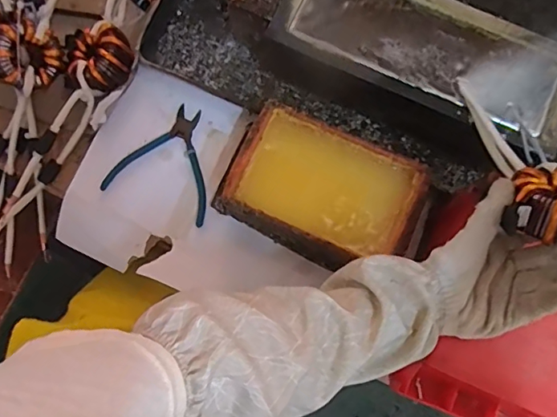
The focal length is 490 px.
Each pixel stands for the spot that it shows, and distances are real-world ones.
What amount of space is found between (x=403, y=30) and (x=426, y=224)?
0.733 feet

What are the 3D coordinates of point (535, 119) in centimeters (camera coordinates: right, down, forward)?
(27.9, -9.7, 57.3)

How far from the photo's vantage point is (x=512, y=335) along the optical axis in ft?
1.529

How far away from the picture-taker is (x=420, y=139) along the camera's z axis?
25.13 inches

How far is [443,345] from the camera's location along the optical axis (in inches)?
18.07

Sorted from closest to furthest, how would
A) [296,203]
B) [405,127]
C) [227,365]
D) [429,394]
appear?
[227,365], [429,394], [296,203], [405,127]

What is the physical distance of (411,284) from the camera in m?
0.408

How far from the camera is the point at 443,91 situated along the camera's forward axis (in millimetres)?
570

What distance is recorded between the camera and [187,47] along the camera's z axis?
2.101ft

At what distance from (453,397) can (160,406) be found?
312 mm

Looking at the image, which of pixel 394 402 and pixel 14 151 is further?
pixel 394 402

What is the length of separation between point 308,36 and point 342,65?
50 millimetres

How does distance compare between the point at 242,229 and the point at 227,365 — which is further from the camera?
the point at 242,229

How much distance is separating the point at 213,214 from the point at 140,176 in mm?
102

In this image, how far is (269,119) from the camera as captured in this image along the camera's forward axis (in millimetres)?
552

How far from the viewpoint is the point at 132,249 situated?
1.848 ft

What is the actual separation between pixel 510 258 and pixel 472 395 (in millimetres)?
142

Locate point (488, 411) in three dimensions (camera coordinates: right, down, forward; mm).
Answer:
(199, 194, 481)

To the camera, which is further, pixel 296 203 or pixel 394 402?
pixel 394 402

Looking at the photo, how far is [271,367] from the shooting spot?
0.347 metres

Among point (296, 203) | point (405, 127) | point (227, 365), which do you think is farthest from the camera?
point (405, 127)

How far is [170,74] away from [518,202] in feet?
1.351

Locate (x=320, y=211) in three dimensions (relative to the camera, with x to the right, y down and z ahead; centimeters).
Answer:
(4.5, 0.4, 55.0)
